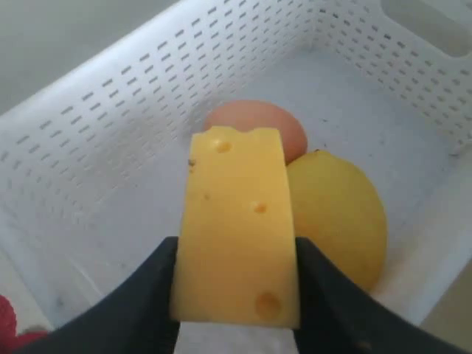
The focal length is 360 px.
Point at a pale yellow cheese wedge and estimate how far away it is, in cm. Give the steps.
Location: (237, 274)
Edge pixels: (182, 222), (292, 229)
Span in pixels = √((292 − 182)² + (229 − 222)²) = 110 px
Physical span ≈ 3.2 cm
Distance from the camera = focal length × physical span / span in pixels = 360 × 3.2 / 110 = 10.5 cm
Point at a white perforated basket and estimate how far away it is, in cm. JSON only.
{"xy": [94, 149], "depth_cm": 17.6}
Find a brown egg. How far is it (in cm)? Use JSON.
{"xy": [245, 116], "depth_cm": 19.5}
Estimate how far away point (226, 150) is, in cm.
12.3
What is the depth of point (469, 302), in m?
0.188
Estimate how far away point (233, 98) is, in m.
0.241
